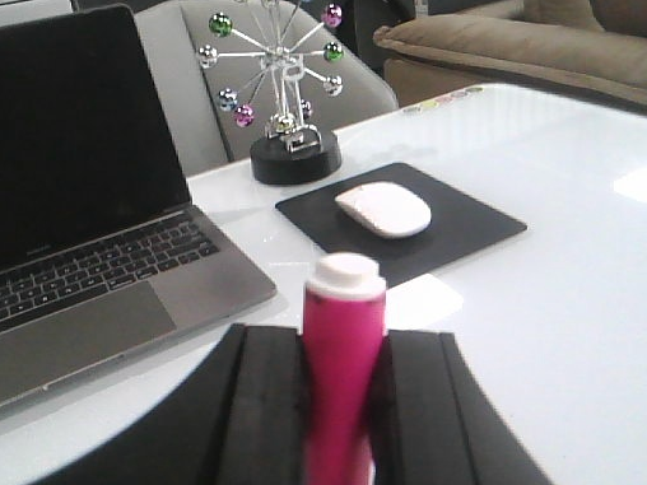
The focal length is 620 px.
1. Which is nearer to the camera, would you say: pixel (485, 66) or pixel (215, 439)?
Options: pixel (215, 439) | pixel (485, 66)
pixel (215, 439)
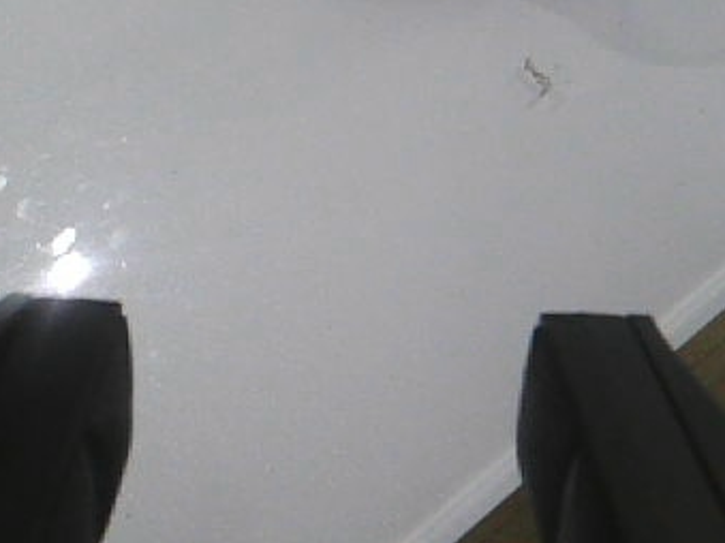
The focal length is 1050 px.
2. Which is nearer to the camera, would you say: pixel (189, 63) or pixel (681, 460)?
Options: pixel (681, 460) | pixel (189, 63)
pixel (681, 460)
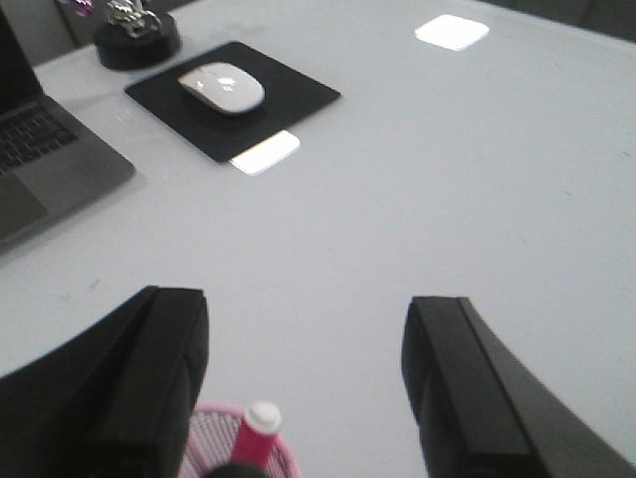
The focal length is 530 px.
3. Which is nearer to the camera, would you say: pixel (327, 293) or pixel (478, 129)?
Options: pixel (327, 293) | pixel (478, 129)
pixel (327, 293)
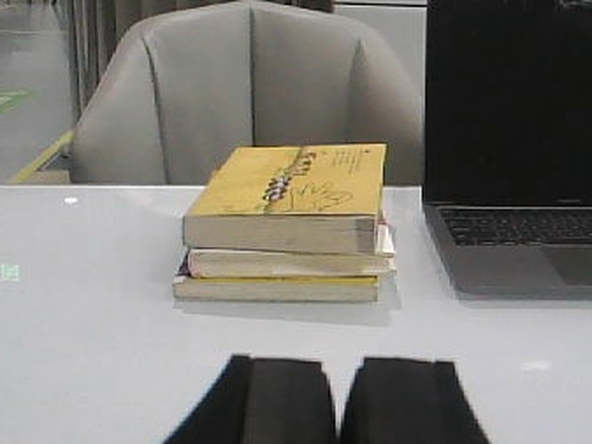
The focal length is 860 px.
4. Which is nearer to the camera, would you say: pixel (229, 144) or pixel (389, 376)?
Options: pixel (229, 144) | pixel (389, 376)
pixel (389, 376)
